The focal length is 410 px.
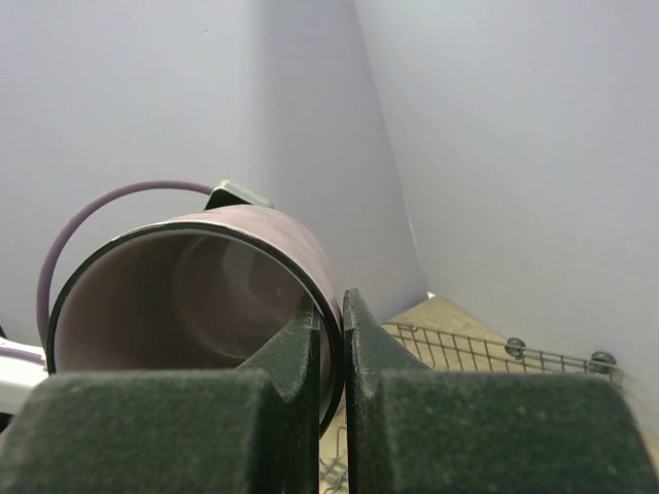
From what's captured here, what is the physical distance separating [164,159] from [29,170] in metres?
0.210

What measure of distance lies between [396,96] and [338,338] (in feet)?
2.510

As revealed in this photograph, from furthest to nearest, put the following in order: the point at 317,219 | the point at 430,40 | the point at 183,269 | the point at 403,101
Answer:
the point at 317,219
the point at 403,101
the point at 430,40
the point at 183,269

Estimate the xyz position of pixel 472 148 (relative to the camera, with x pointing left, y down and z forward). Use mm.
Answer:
(-222, -169, 657)

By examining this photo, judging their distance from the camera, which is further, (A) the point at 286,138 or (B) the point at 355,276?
(B) the point at 355,276

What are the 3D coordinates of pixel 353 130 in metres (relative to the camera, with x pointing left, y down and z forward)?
(-0.036, -0.257, 0.851)

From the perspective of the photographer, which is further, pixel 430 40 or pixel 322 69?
pixel 322 69

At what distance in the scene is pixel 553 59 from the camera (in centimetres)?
46.8

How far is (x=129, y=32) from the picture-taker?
656 mm

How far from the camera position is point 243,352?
18.2 centimetres

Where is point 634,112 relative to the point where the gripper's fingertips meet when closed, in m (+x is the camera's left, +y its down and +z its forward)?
(-0.307, -0.159, 0.259)

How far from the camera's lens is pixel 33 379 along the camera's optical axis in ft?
1.151

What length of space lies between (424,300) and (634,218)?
2.074 ft

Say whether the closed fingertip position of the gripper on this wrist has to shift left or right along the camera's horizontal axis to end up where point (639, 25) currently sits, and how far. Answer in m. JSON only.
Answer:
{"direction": "right", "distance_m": 0.288}

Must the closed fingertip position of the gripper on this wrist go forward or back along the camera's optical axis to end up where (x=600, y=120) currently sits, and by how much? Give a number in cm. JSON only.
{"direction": "forward", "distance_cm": 29.3}

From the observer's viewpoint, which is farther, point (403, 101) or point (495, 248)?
point (403, 101)

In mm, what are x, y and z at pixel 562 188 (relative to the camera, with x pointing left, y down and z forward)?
(-296, -83, 524)

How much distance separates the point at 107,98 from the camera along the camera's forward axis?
0.670 metres

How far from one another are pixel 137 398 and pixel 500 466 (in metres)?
0.029

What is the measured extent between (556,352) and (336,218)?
0.494m

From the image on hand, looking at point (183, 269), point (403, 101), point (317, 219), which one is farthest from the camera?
point (317, 219)

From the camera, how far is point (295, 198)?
0.846 meters

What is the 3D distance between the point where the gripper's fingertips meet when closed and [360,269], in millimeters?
808

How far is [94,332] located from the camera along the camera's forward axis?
13.1 cm

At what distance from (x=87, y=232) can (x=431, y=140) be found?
65.6 cm

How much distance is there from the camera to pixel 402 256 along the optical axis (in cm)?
98.8

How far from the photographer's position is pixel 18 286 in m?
0.702
